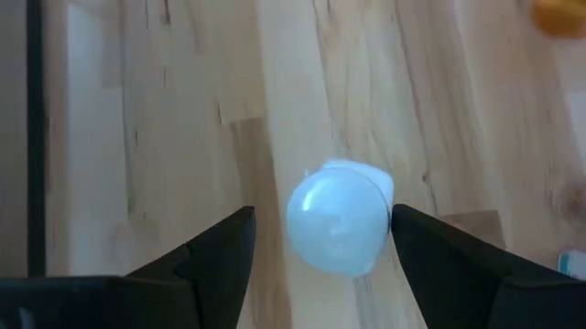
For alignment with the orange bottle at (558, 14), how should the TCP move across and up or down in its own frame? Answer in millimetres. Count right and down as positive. [134, -80]
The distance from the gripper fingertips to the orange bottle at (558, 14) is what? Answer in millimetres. 177
